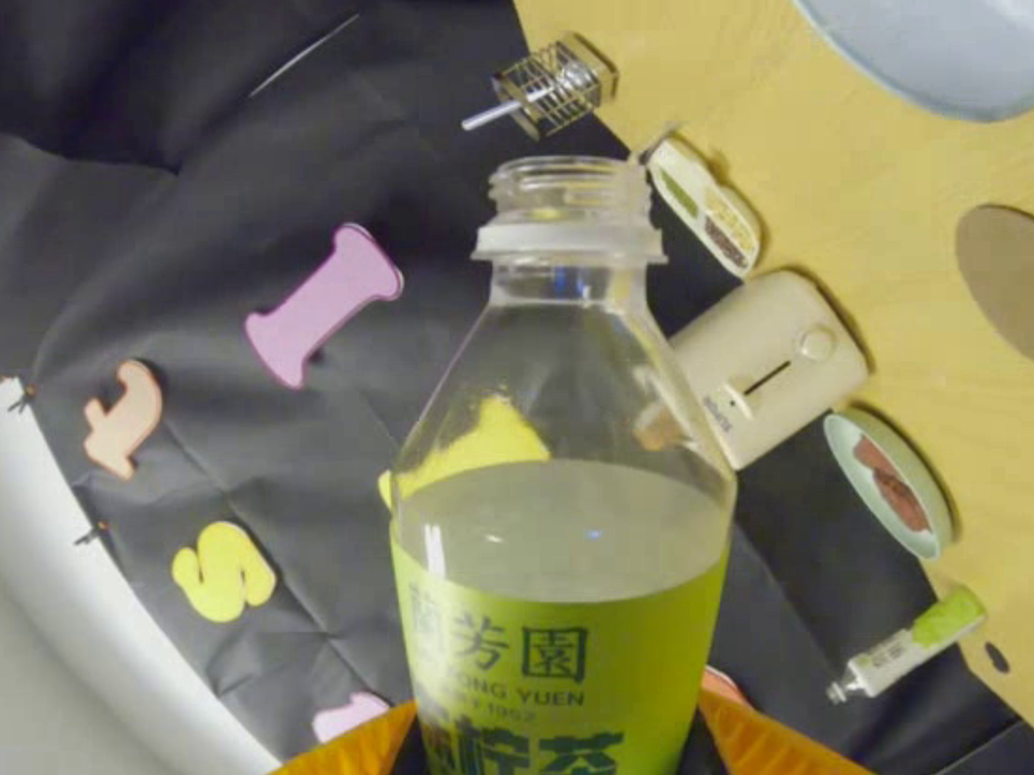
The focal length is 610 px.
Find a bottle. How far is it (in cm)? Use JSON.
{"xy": [561, 523], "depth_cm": 8.5}
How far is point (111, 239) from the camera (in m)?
0.855
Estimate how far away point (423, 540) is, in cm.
8.8
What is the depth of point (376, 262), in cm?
87.0
